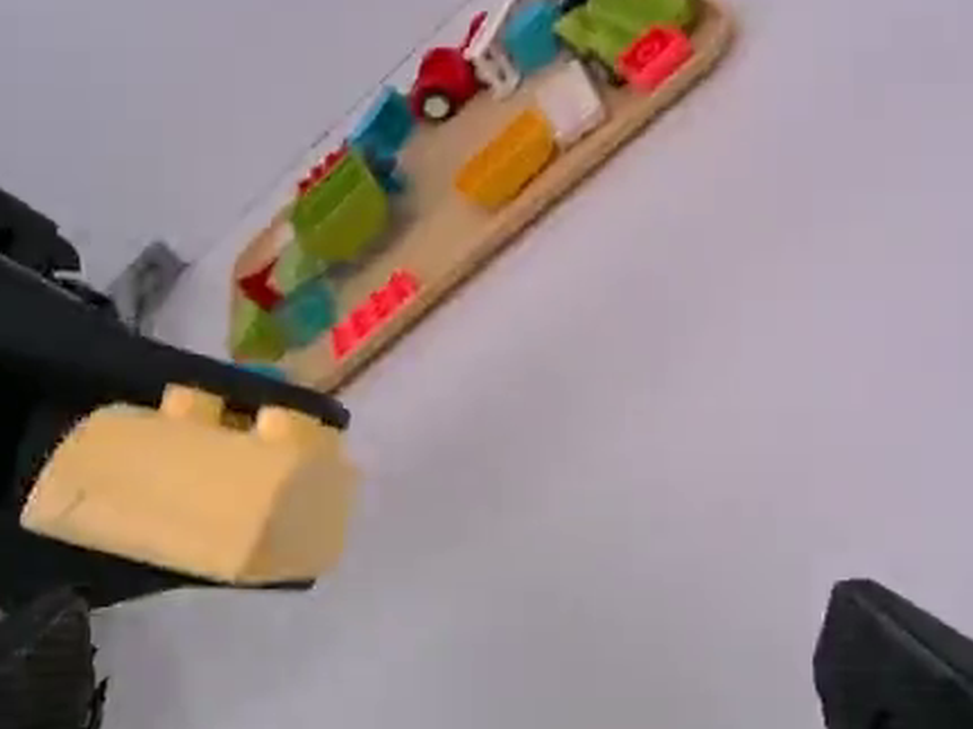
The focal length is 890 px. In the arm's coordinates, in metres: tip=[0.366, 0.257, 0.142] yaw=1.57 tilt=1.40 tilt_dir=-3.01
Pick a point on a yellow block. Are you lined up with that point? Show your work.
Yellow block: pixel (183, 490)
Spot straight below the gripper: below the image
Offset right in the image: about -0.029 m
Offset up in the image: about 0.022 m
Image right, in the arm's axes = (cos(yaw), sin(yaw)) = (cos(1.57), sin(1.57)) = (0.001, 1.000)
Image up, in the arm's axes = (-sin(yaw), cos(yaw)) = (-1.000, 0.001)
Move = offset right * image right + offset up * image up = -0.029 * (0.001, 1.000) + 0.022 * (-1.000, 0.001) = (-0.022, -0.029) m
New position = tip + move = (0.366, 0.257) + (-0.022, -0.029) = (0.344, 0.228) m
Length of the move = sqrt((-0.022)^2 + (-0.029)^2) = 0.036 m
Lined up (within 0.02 m)? 0.036 >= 0.02, so no
